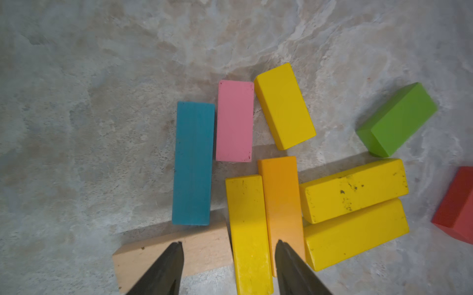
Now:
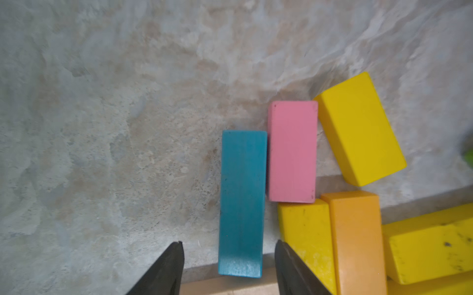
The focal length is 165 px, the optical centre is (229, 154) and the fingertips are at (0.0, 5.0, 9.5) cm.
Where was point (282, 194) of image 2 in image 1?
[226, 155]
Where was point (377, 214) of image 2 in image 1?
[295, 171]
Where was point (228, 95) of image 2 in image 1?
[184, 74]
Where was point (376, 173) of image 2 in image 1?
[295, 139]
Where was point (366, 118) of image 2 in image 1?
[289, 97]
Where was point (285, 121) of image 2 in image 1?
[229, 97]
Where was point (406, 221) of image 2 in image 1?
[319, 179]
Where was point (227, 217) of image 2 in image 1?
[180, 175]
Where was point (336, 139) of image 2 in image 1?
[268, 113]
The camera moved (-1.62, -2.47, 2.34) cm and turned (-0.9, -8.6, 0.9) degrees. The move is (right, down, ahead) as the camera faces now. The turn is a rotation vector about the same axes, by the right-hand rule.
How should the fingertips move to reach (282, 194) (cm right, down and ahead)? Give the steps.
In image 1: (226, 155)
Lens distortion: small
Corrected for the turn = (226, 155) rotated by (0.9, 8.6, -0.9) degrees = (251, 152)
Disparity in y = 152 - 194 = -42 px
Pixels from centre = 152 - 154 = -2 px
Depth = (focal length · move down - pixels from centre · move ahead) / disparity = (165 · (-2.47) - (-2) · 2.34) / (-42) = (-407.55 - (-4.68)) / (-42) = -402.87 / (-42) = 9.6 cm
Right of the camera = (x - centre x) · depth / focal length = (282 - 229) · 9.6 / 165 = 3.1 cm
Down from the camera = (y - centre y) · depth / focal length = (194 - 154) · 9.6 / 165 = 2.3 cm
From the fingertips = (right, down, depth) - fingertips = (3.1, 2.3, 9.6) - (0.0, 5.0, 9.5) = (3.1, -2.7, 0.1) cm
Between the fingers? no
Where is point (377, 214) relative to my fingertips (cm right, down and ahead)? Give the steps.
In image 1: (295, 171)
Lens distortion: small
Corrected for the turn = (295, 171) rotated by (0.9, 8.6, -0.9) degrees = (326, 168)
Disparity in x = 326 - 377 = -51 px
Pixels from centre = 326 - 229 = 97 px
Depth = (focal length · move right - pixels from centre · move ahead) / disparity = (165 · (-1.62) - 97 · 2.34) / (-51) = (-267.3 - 226.98) / (-51) = -494.28 / (-51) = 9.7 cm
Right of the camera ≈ 8.7 cm
Down from the camera ≈ 3.3 cm
From the fingertips = (right, down, depth) - fingertips = (8.7, 3.3, 9.7) - (0.0, 5.0, 9.5) = (8.7, -1.7, 0.2) cm
Between the fingers? no
